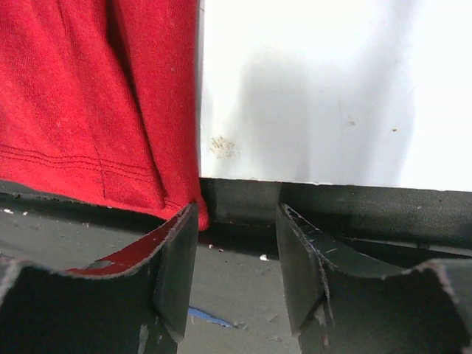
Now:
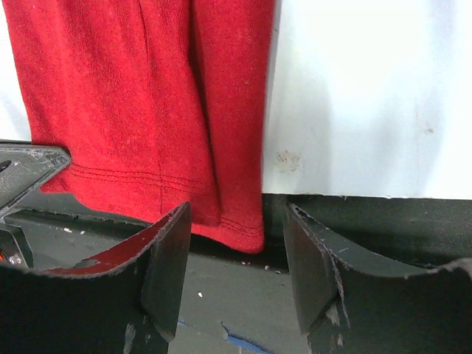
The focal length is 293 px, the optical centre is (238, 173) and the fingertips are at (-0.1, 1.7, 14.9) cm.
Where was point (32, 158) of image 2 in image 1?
out of view
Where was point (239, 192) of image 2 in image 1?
[178, 176]
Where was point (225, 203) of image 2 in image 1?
[165, 186]
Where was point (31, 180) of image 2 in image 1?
out of view
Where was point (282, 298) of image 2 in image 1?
[227, 273]
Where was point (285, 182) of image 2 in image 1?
[222, 167]
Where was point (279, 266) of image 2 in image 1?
[223, 245]
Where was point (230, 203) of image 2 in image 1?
[170, 186]
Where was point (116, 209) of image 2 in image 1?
[59, 191]
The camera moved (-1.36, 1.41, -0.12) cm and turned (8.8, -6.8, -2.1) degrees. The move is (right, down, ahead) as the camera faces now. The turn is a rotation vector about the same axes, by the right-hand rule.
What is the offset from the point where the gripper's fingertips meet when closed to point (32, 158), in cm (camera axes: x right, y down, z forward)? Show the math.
Same point in image 1: out of view, so can't triangulate
Depth by eye ≈ 19.7 cm
Right of the camera = (x − centre x) × depth / focal length = (32 − 238) × 19.7 / 293 = -13.9 cm
Down from the camera = (y − centre y) × depth / focal length = (158 − 173) × 19.7 / 293 = -1.0 cm
Offset = (right, down, depth) − fingertips = (-13.9, -1.0, 19.7) − (-0.1, 1.7, 14.9) = (-13.8, -2.7, 4.8) cm
Between the fingers? no
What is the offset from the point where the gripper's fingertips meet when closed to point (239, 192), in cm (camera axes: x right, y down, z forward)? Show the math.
Same point in image 1: (178, 176)
Lens distortion: small
Corrected for the turn = (178, 176) rotated by (-8.8, 6.8, 2.1) degrees = (212, 219)
Parallax in x = 212 − 239 = -27 px
Pixels from centre = 212 − 238 = -26 px
Depth = (focal length × move right − pixels from centre × move ahead) / parallax = (293 × (-1.36) − (-26) × (-0.12)) / (-27) = (-398.48 − 3.12) / (-27) = -401.6 / (-27) = 14.9 cm
Right of the camera = (x − centre x) × depth / focal length = (239 − 238) × 14.9 / 293 = 0.1 cm
Down from the camera = (y − centre y) × depth / focal length = (192 − 173) × 14.9 / 293 = 1.0 cm
Offset = (right, down, depth) − fingertips = (0.1, 1.0, 14.9) − (-0.1, 1.7, 14.9) = (0.2, -0.7, 0.0) cm
Between the fingers? maybe
